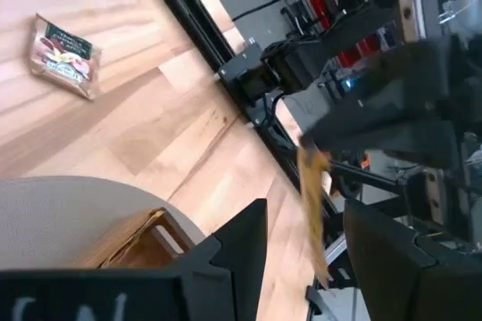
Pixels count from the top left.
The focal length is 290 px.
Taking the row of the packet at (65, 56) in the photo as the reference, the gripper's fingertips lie below it.
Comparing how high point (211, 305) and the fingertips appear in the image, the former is lower.
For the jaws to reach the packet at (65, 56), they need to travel 0.239 m to the left, 0.058 m up and 0.225 m forward.
